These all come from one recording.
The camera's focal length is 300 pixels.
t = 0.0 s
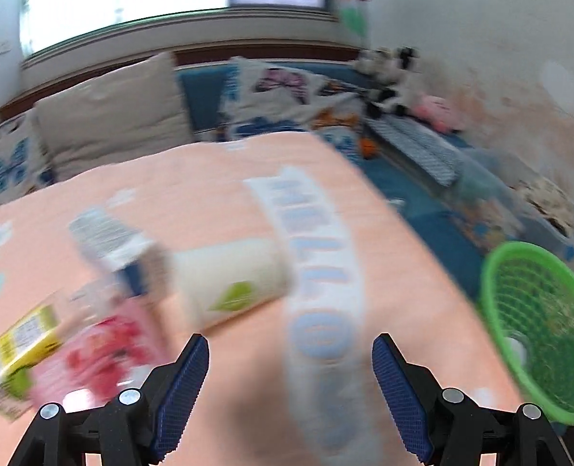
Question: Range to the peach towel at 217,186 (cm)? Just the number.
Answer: 40.0

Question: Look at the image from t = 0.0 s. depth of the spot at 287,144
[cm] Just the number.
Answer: 50.9

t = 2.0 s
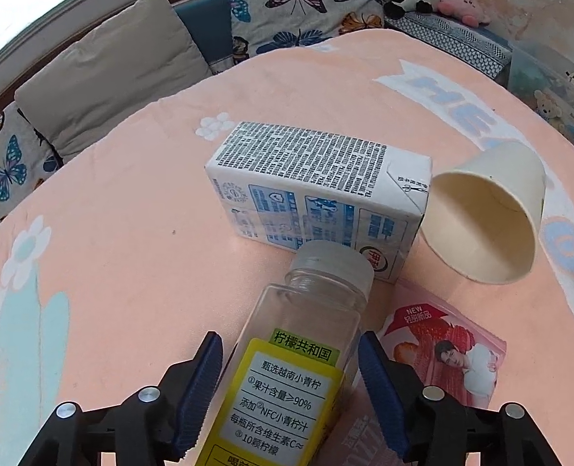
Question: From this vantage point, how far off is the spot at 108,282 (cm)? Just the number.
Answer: 19.4

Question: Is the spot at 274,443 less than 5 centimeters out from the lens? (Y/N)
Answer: N

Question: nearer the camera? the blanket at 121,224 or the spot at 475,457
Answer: spot at 475,457

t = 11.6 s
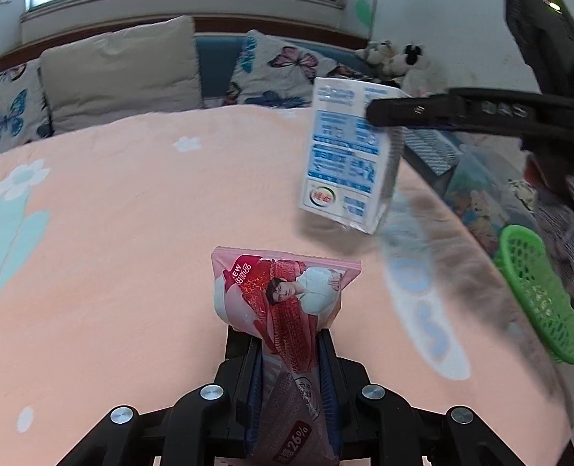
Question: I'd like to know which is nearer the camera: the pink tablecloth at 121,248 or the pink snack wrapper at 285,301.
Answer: pink snack wrapper

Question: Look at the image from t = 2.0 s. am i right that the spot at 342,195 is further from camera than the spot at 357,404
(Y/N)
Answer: Y

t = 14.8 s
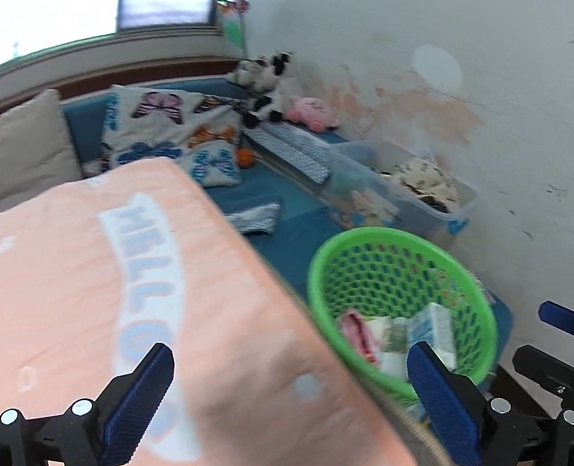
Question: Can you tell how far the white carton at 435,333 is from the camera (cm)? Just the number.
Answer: 37.0

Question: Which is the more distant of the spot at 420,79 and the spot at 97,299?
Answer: spot at 420,79

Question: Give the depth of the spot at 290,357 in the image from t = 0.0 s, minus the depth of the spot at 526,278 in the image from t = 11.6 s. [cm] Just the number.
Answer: -24.4

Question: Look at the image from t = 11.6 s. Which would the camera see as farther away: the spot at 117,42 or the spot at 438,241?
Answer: spot at 117,42

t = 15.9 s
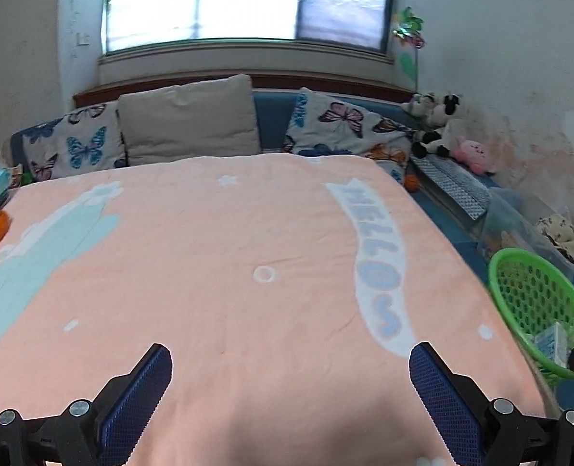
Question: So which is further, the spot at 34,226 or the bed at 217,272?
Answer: spot at 34,226

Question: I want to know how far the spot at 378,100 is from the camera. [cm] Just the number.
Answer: 160.5

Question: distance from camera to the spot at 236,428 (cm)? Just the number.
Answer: 19.3

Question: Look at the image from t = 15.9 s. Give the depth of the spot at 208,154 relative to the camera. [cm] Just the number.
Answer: 118.0

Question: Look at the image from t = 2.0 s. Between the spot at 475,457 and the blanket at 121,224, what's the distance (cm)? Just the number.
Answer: 29.8

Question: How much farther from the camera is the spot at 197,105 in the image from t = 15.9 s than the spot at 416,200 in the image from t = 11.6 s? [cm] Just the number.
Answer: 71.2

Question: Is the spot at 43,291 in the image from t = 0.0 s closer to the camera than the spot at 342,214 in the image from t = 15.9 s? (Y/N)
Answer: Y

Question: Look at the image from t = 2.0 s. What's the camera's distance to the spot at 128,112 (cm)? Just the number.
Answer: 78.4

